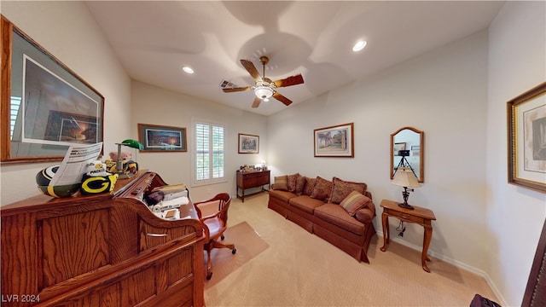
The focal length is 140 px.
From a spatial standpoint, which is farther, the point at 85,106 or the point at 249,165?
the point at 249,165

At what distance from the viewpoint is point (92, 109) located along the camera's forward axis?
4.64 ft

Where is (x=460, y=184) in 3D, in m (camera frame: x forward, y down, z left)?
(1.78, 0.39, -2.35)

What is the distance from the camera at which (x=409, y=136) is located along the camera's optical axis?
6.88 ft

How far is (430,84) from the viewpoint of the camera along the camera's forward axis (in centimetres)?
195

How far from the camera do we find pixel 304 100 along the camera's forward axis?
3.55m

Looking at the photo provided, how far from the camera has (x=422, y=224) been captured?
1.72 meters

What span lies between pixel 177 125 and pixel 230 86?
1.57 meters

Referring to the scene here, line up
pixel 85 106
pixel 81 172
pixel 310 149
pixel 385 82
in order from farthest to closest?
pixel 310 149, pixel 385 82, pixel 85 106, pixel 81 172

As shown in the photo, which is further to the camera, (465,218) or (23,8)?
(465,218)

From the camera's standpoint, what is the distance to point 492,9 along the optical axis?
142 cm

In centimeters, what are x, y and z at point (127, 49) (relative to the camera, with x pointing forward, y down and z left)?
(189, -140, 194)

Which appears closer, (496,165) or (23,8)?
(23,8)

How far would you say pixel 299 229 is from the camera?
258 cm

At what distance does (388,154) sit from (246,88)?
2.50m

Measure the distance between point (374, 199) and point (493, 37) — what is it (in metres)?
2.35

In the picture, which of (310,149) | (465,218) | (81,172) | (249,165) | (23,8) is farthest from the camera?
(249,165)

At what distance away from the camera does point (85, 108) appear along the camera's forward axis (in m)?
1.31

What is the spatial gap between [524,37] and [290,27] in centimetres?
202

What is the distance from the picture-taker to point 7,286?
0.55m

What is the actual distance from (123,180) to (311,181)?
295 cm

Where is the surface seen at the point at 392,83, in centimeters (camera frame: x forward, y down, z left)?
(227, -111, -191)

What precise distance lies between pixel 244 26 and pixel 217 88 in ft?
5.43
